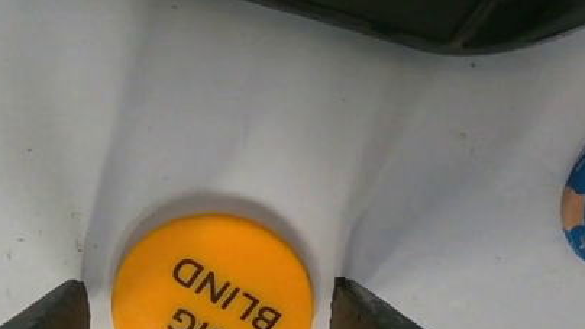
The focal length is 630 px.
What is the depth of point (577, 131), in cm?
13.4
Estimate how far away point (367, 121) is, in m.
0.14
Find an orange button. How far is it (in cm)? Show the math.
Position in the image: (212, 294)
Edges: (113, 304), (312, 304)
Apparent size = 312 − 113 = 199 px
True size ≈ 4.7 cm
Depth = focal length × true size ÷ apparent size = 630 × 4.7 ÷ 199 = 14.9 cm
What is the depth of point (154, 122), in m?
0.14
